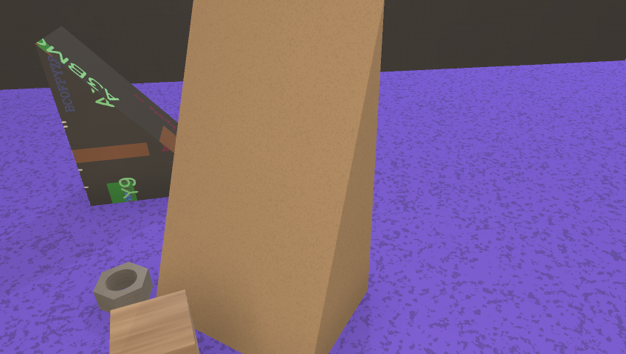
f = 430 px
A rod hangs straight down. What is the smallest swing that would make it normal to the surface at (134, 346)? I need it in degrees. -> approximately 0°
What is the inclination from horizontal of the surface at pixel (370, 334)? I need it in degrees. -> approximately 0°
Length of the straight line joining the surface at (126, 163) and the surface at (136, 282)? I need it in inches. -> approximately 5 inches
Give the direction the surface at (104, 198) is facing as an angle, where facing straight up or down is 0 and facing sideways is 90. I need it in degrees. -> approximately 90°
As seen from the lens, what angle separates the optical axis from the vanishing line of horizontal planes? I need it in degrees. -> approximately 31°
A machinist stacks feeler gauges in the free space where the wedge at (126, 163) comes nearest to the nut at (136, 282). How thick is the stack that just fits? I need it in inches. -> approximately 4 inches
